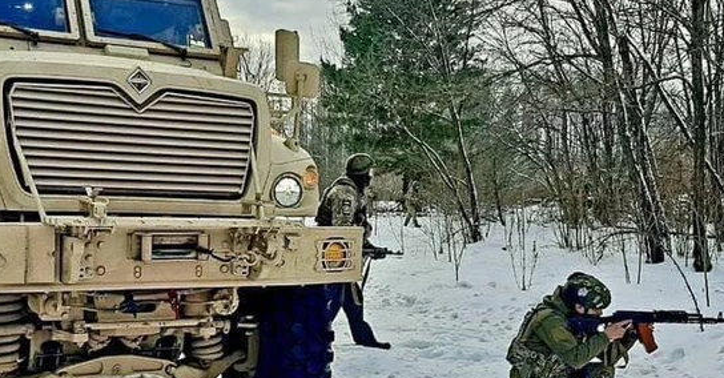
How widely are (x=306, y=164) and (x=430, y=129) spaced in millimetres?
16382

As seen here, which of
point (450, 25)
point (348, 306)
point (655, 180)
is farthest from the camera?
point (450, 25)

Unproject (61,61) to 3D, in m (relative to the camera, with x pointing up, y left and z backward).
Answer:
(0.61, 1.45, -4.46)

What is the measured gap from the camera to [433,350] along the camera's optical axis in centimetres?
754

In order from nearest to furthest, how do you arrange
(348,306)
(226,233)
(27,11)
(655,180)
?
(226,233)
(27,11)
(348,306)
(655,180)

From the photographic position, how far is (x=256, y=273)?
446cm

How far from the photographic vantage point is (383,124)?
2198 centimetres

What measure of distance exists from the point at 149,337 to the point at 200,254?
684 mm

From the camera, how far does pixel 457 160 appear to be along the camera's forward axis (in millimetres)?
20698

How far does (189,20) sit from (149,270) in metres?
2.60

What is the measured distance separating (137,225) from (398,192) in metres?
22.8

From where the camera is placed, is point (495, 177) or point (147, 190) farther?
point (495, 177)

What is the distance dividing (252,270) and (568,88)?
946 centimetres

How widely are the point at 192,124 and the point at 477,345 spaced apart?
3.98 meters

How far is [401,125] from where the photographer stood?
1811 cm

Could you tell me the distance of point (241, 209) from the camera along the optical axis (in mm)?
4732

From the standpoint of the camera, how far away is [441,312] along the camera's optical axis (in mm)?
9733

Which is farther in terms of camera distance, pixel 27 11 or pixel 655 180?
pixel 655 180

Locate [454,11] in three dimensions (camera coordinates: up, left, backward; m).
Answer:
(3.03, -1.57, -15.83)

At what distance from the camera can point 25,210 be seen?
4156 millimetres

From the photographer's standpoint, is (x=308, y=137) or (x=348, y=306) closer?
(x=348, y=306)

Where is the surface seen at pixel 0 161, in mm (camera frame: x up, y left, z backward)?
(122, 1621, -4152)

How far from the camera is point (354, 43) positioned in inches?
928
